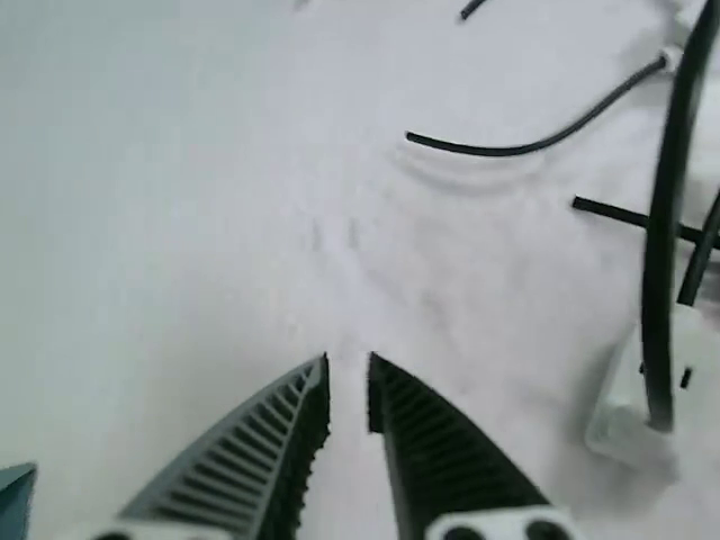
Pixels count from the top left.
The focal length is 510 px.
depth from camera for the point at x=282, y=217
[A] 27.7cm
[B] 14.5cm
[A]
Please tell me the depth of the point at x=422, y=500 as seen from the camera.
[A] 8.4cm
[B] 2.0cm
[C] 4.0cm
[A]
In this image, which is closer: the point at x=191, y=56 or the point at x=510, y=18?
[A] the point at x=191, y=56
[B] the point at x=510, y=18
[B]
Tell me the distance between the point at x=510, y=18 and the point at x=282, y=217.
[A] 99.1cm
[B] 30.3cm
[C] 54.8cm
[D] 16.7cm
[D]
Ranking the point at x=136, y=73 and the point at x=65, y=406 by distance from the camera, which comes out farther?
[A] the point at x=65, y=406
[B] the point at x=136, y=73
[B]
